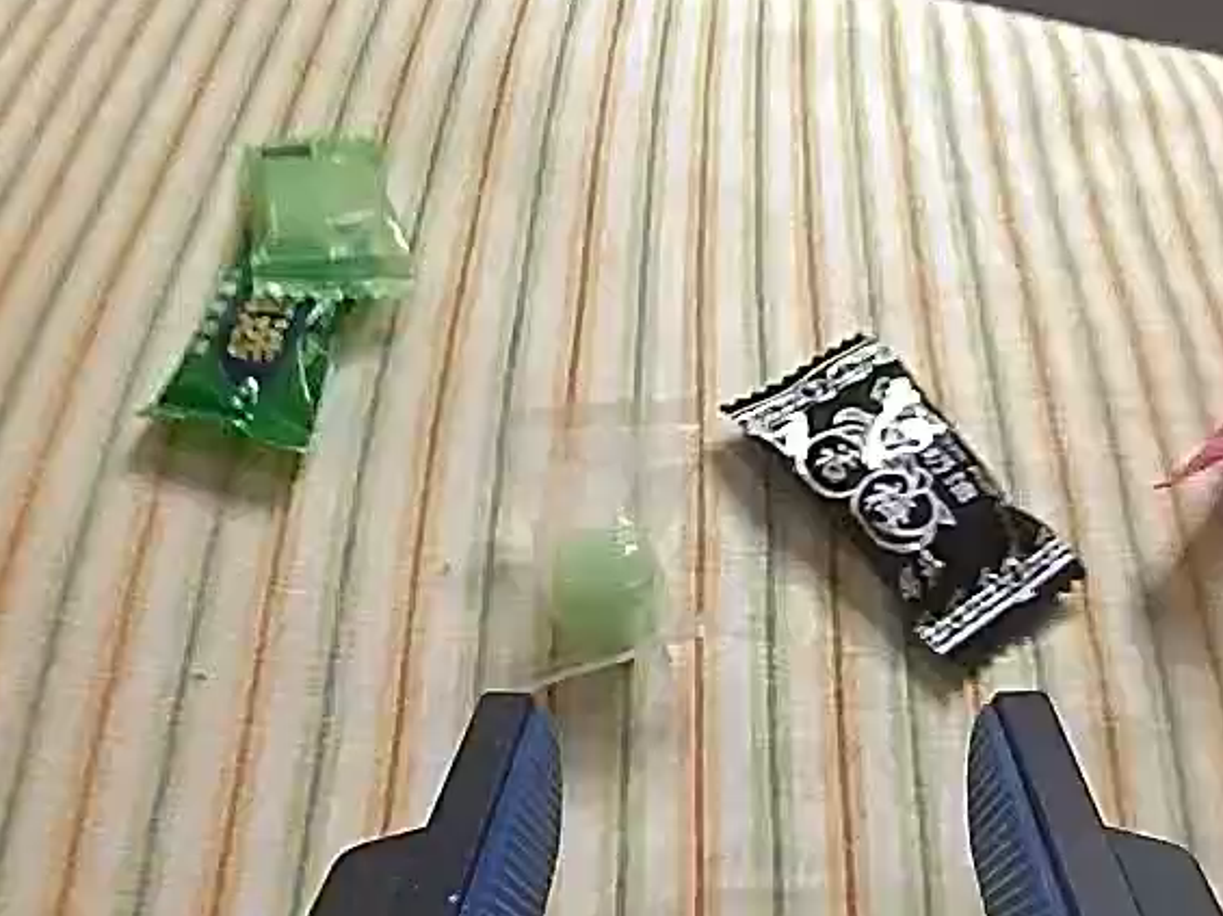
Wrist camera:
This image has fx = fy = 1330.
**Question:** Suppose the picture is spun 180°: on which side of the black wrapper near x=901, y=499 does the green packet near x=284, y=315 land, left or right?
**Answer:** right

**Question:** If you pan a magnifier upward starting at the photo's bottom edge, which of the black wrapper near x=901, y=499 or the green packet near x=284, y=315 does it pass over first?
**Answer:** the black wrapper

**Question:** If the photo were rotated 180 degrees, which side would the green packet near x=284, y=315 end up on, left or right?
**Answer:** right

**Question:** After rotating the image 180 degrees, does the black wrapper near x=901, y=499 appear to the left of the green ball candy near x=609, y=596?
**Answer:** yes

